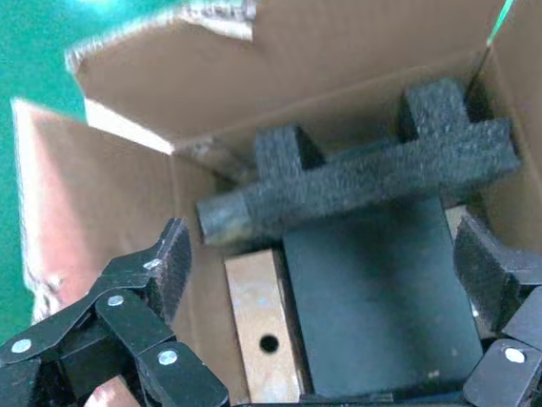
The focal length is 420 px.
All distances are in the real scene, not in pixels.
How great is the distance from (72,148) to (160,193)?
65 mm

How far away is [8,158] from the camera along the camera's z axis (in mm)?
451

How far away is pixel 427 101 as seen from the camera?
0.853 ft

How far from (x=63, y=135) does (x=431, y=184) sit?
0.210m

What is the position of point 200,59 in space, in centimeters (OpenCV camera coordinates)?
(-3.5, -7.3, 21.3)

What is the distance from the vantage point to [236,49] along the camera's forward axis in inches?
8.27

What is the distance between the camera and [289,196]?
273 mm

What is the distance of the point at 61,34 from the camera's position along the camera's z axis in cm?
43.6

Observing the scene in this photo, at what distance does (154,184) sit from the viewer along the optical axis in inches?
10.84

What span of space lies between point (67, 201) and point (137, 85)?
0.230 ft

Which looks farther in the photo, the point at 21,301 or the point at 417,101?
the point at 21,301

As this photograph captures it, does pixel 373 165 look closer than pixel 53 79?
Yes

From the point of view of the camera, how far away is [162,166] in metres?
0.285

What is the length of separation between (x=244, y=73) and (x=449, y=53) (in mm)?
124

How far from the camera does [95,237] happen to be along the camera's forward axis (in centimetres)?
22.6

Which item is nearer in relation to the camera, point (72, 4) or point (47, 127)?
point (47, 127)

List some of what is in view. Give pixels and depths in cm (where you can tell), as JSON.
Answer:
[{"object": "black foam", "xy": [367, 178], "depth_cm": 25.9}, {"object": "dark panel", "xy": [381, 303]}]

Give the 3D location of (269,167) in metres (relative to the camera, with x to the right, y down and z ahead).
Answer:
(-0.001, -0.025, 0.283)
